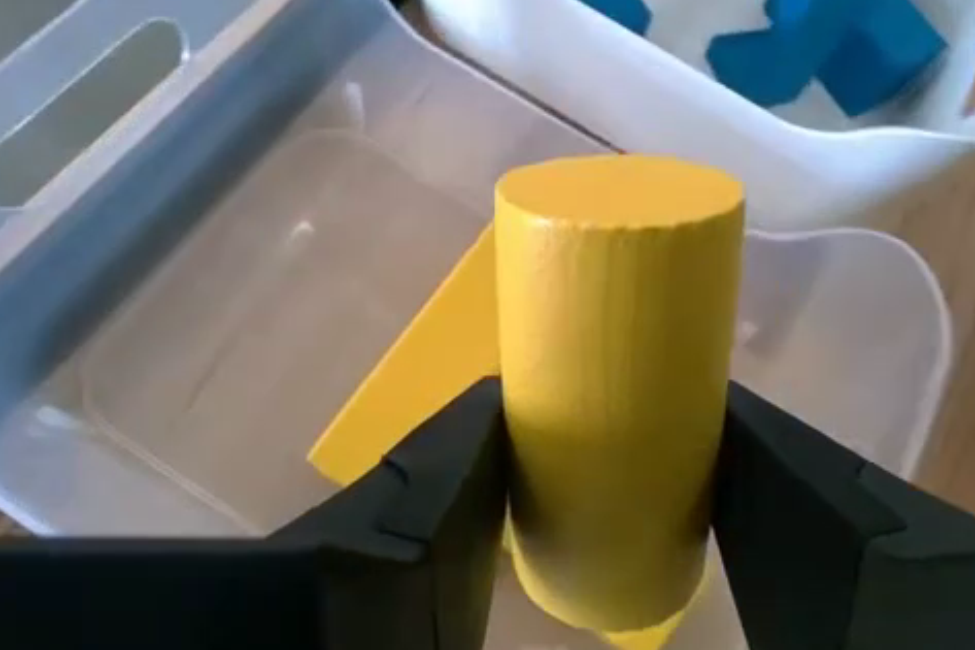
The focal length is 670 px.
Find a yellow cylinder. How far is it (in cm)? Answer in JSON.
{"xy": [615, 351], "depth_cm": 7.6}
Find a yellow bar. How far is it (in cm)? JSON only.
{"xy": [400, 403], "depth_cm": 17.9}
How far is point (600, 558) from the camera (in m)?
0.088
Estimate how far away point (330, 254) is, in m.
0.210
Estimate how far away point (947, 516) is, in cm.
6.4
